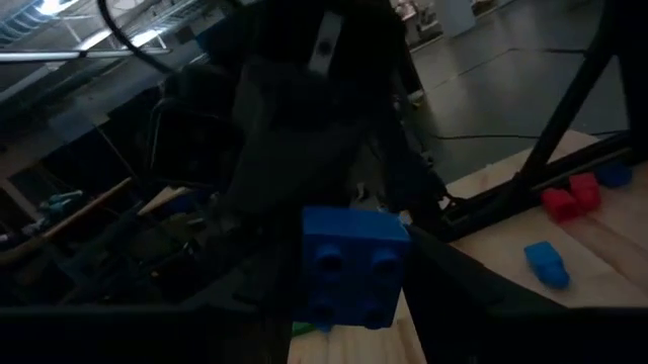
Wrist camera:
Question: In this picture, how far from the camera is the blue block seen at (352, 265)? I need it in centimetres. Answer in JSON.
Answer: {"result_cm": 9.5}

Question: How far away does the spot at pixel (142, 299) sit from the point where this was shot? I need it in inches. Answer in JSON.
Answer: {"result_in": 94.5}

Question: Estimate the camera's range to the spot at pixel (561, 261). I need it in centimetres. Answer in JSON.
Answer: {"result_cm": 40.5}

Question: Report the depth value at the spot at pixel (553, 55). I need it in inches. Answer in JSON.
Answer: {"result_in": 133.8}

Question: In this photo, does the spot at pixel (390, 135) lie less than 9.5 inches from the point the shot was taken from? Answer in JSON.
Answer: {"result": false}

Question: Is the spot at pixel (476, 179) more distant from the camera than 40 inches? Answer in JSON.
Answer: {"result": false}

